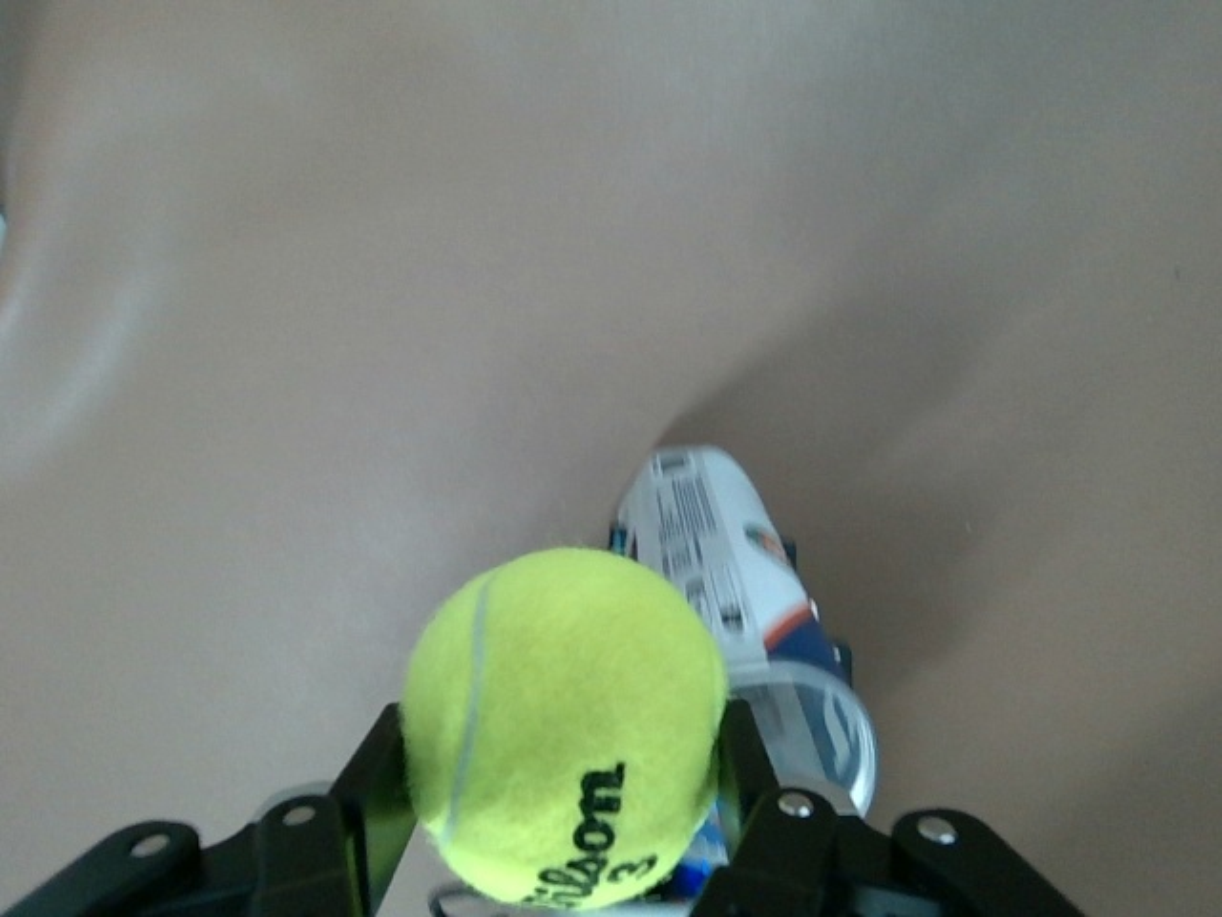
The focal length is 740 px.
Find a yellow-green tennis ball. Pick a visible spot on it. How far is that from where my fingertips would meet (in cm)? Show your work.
Where the fingertips would meet: pixel (566, 730), depth: about 16.4 cm
Yellow-green tennis ball: pixel (566, 688), depth: about 12.3 cm
Forward = object depth - fingertip depth = 12.3 - 16.4 = -4.1 cm
Right of the fingertips: about 0.3 cm
Down from the fingertips: about -2.2 cm
Straight-line distance = sqrt(forward^2 + right^2 + down^2) = sqrt((-4.1)^2 + 0.3^2 + (-2.2)^2) = 4.7 cm
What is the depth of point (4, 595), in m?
0.465
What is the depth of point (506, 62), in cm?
35.1
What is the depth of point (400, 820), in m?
0.137
